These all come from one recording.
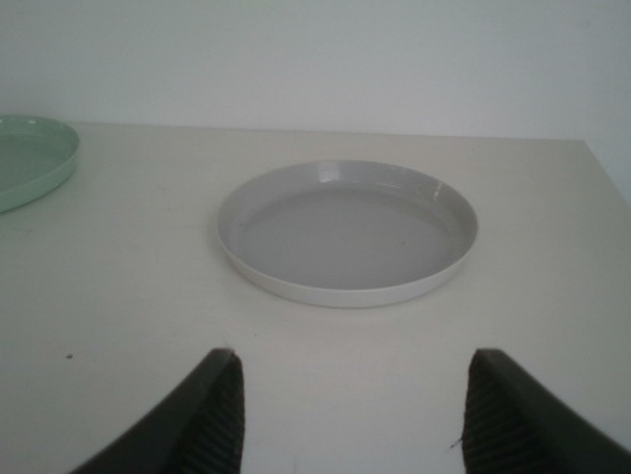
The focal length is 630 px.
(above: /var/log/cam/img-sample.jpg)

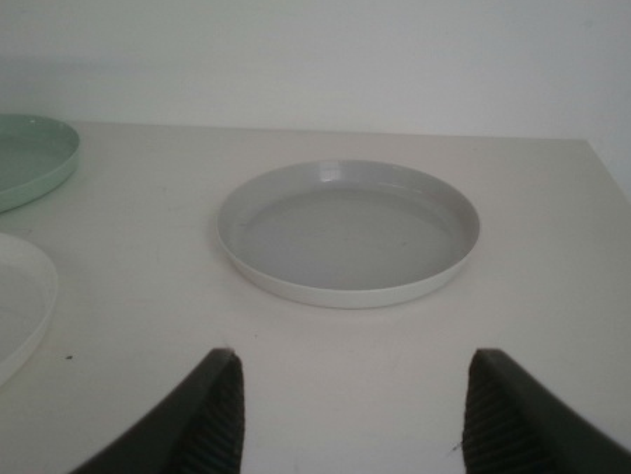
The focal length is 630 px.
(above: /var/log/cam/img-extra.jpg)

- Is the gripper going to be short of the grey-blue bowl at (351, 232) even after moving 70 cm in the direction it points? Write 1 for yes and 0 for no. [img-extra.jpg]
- 0
